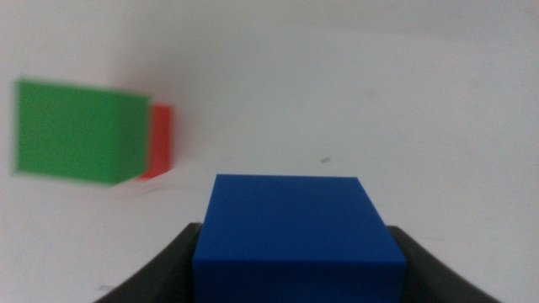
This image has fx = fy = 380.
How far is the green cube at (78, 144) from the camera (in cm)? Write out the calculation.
True size ~ 4.4 cm
Edges: (74, 177), (86, 87)
Apparent size = sqrt((86 - 74)**2 + (177 - 87)**2) = 91 px
Distance from the camera = focal length * true size / apparent size = 380 * 4.4 / 91 = 18.4 cm
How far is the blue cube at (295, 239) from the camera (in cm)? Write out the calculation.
True size ~ 5.3 cm
Edges: (199, 239), (392, 239)
Apparent size = 392 - 199 = 193 px
Distance from the camera = focal length * true size / apparent size = 380 * 5.3 / 193 = 10.4 cm
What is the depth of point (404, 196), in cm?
28.4
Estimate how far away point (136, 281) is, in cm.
8.2
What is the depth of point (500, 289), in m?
0.287
